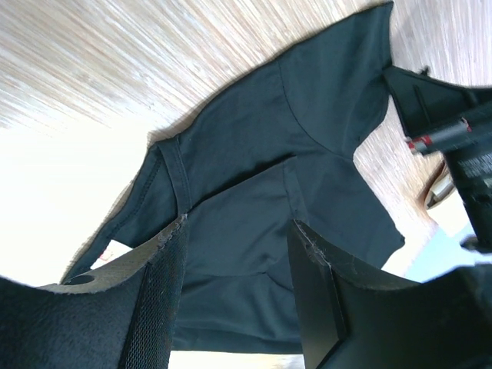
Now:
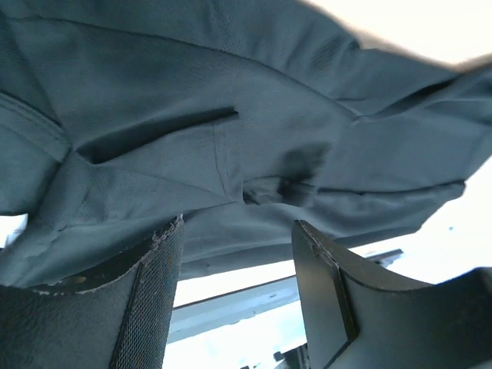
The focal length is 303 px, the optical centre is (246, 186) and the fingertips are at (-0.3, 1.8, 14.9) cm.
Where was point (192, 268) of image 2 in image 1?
[185, 335]
